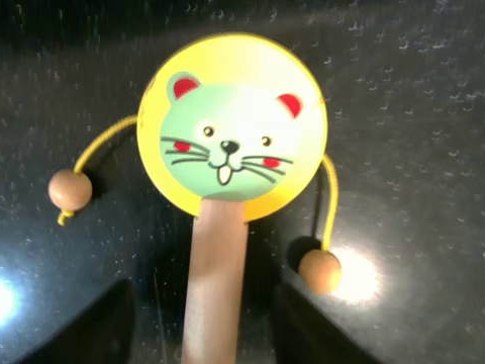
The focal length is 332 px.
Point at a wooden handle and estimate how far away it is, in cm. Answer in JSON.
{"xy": [218, 293], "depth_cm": 7.9}
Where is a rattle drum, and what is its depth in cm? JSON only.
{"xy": [230, 142], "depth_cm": 7.8}
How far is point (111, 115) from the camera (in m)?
0.098
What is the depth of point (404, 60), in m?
0.091
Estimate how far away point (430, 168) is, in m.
0.093
